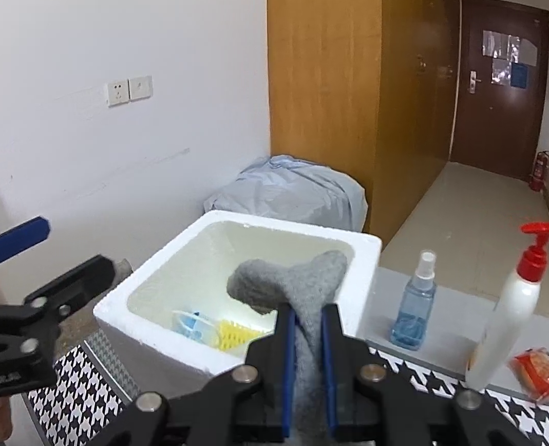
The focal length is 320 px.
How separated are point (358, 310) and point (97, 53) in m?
1.092

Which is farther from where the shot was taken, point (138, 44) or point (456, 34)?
point (456, 34)

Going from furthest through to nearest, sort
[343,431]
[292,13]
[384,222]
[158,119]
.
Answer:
1. [384,222]
2. [292,13]
3. [158,119]
4. [343,431]

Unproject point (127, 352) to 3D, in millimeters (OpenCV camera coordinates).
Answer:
(-108, 91, 196)

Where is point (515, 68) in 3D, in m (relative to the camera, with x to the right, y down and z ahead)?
(2.523, -1.706, 2.326)

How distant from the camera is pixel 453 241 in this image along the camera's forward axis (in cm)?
184.3

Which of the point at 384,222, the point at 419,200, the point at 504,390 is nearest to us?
the point at 504,390

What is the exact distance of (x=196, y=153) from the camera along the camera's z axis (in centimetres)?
128.9

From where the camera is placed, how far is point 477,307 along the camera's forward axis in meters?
0.377

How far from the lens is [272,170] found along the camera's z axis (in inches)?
60.52

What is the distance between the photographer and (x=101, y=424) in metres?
0.260

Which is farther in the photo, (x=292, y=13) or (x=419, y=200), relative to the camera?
(x=419, y=200)

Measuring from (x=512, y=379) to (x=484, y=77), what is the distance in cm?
357.1

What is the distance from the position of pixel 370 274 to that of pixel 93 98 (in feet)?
3.412

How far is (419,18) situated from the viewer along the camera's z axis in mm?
1402

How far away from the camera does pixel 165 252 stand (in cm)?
26.6

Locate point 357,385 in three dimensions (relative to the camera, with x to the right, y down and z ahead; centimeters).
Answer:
(2.0, 4.1, 7.0)

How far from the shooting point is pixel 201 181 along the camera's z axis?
135.8cm

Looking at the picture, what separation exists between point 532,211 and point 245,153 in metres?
2.541

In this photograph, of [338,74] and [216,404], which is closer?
[216,404]

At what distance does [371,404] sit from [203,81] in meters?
1.338

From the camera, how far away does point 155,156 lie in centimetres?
113.9

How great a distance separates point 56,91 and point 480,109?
3.707 meters
